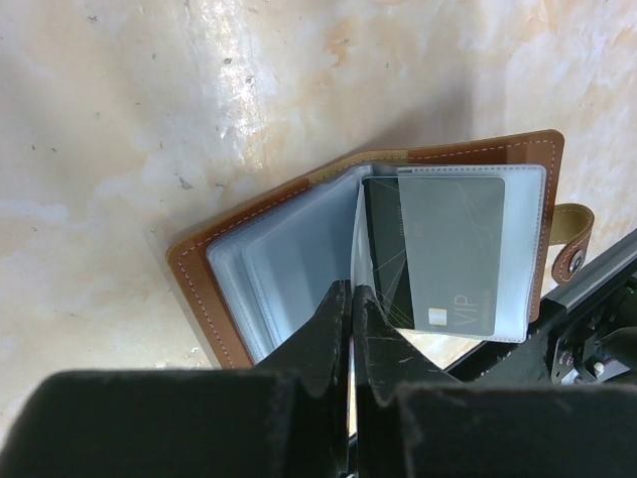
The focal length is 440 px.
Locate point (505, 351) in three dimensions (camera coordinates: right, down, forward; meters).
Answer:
(0.143, 0.086, 0.322)

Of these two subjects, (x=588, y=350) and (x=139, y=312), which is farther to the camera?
(x=588, y=350)

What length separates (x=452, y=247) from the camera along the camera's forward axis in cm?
17.4

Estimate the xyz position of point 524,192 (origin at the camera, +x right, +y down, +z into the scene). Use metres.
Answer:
(0.074, -0.017, 0.151)

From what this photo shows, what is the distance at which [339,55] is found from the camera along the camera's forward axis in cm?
15.3

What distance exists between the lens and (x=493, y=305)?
183 millimetres

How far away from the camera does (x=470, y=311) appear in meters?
0.19

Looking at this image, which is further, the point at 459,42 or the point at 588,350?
the point at 588,350

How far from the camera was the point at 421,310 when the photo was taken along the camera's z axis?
19.8cm

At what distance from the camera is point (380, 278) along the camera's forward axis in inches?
7.65

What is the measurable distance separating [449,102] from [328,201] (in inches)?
2.96

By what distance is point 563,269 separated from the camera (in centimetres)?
17.5

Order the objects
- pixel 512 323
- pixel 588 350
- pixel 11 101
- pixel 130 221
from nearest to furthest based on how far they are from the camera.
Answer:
pixel 11 101 → pixel 130 221 → pixel 512 323 → pixel 588 350

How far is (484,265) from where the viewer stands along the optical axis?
174 mm

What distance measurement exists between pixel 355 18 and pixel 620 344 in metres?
0.14

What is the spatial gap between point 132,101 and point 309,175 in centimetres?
6.5

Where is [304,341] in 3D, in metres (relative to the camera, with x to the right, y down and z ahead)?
(-0.003, 0.022, 0.093)

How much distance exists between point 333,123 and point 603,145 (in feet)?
0.73

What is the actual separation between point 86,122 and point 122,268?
46 mm

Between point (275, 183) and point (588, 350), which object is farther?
point (588, 350)

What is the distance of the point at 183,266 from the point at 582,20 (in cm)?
23.1

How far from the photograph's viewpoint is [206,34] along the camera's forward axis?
12.9cm

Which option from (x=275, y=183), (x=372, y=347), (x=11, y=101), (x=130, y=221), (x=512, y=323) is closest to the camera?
(x=372, y=347)
